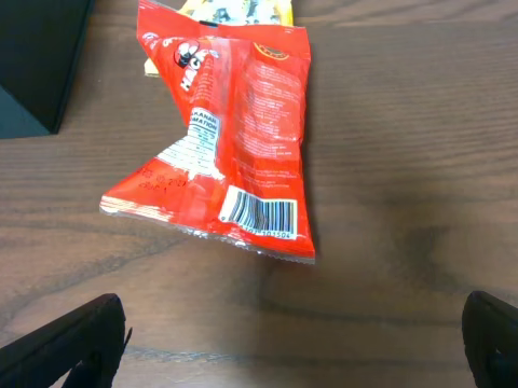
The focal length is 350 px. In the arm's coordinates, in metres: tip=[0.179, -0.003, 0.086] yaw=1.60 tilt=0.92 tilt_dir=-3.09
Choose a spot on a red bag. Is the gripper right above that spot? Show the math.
Red bag: at (229, 128)
Going straight down, the gripper lands at: (292, 349)
Offset right in the image: about -0.033 m
Offset up in the image: about 0.102 m
Image right, in the arm's axes = (cos(yaw), sin(yaw)) = (cos(1.60), sin(1.60)) = (-0.029, 1.000)
Image up, in the arm's axes = (-sin(yaw), cos(yaw)) = (-1.000, -0.029)
Move = offset right * image right + offset up * image up = -0.033 * (-0.029, 1.000) + 0.102 * (-1.000, -0.029) = (-0.101, -0.036) m
Goal = tip + move = (0.179, -0.003) + (-0.101, -0.036) = (0.078, -0.039) m
Length of the move = sqrt((-0.101)^2 + (-0.036)^2) = 0.107 m
Lined up (within 0.02 m)? 0.107 >= 0.02, so no
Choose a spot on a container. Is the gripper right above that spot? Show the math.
Container: at (11, 65)
Going straight down, the gripper lands at: (292, 349)
Offset right in the image: about -0.168 m
Offset up in the image: about 0.149 m
Image right, in the arm's axes = (cos(yaw), sin(yaw)) = (cos(1.60), sin(1.60)) = (-0.029, 1.000)
Image up, in the arm's axes = (-sin(yaw), cos(yaw)) = (-1.000, -0.029)
Move = offset right * image right + offset up * image up = -0.168 * (-0.029, 1.000) + 0.149 * (-1.000, -0.029) = (-0.144, -0.172) m
Goal = tip + move = (0.179, -0.003) + (-0.144, -0.172) = (0.035, -0.175) m
Length of the move = sqrt((-0.144)^2 + (-0.172)^2) = 0.224 m
Lined up (within 0.02 m)? 0.224 >= 0.02, so no
